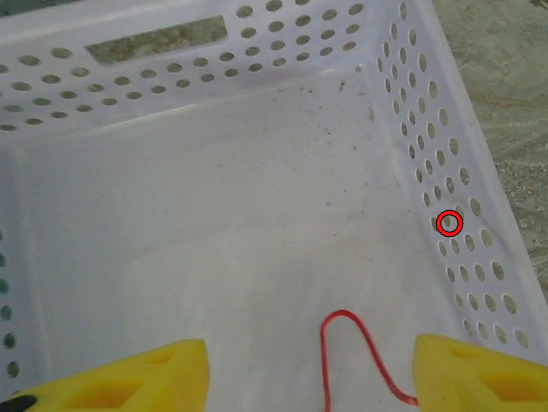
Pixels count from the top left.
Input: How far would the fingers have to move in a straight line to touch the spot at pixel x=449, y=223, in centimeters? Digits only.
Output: 14.1
